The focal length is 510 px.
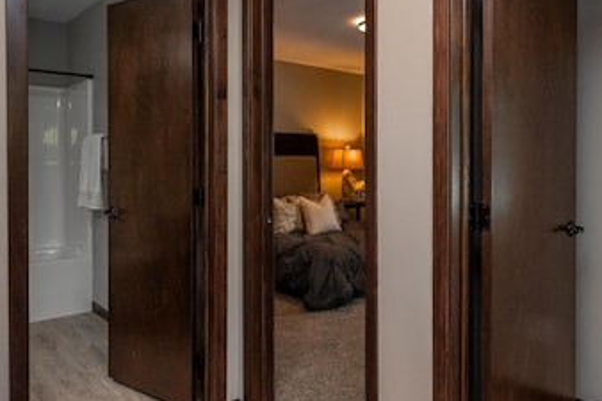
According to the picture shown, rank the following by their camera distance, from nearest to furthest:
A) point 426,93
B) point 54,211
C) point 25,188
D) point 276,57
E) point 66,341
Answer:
point 426,93 → point 25,188 → point 66,341 → point 54,211 → point 276,57

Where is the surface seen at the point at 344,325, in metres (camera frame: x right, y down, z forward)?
(0.35, 0.91, 3.83)

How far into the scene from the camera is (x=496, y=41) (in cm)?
146

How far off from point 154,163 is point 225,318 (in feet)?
2.90

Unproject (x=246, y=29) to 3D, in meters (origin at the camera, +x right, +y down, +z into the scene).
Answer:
(-0.24, -0.82, 2.40)

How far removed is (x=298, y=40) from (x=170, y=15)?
2.73 metres

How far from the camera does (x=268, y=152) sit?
8.24 feet

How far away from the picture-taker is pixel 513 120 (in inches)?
62.3

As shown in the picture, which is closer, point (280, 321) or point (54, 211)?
point (280, 321)

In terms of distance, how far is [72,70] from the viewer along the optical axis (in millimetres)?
4782

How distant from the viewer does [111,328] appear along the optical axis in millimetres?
3118

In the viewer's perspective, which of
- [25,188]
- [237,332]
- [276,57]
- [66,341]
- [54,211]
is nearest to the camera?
[25,188]

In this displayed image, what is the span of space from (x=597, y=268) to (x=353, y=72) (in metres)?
4.93

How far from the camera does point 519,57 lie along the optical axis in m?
1.58

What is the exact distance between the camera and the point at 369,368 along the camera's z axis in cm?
183

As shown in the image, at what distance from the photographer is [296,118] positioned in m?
6.31

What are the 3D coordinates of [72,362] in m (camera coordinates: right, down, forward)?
(-1.35, 0.96, 3.38)

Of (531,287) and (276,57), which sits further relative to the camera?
(276,57)

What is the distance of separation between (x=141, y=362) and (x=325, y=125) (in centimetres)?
425

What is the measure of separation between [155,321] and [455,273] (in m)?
1.81

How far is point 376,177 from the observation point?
1751mm

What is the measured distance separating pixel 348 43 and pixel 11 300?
406 centimetres
